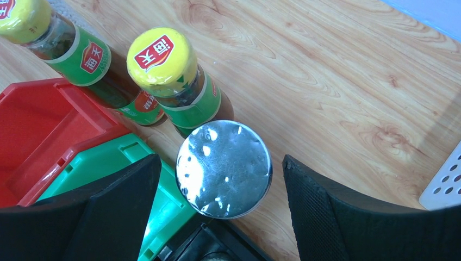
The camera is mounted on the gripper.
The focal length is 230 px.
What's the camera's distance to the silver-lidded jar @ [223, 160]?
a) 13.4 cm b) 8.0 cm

a)

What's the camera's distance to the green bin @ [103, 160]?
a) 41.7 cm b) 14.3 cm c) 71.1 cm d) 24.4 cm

d)

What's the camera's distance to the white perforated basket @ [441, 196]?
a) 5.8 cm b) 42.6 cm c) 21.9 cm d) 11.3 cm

c)

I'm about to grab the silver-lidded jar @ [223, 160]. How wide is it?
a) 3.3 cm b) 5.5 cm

b)

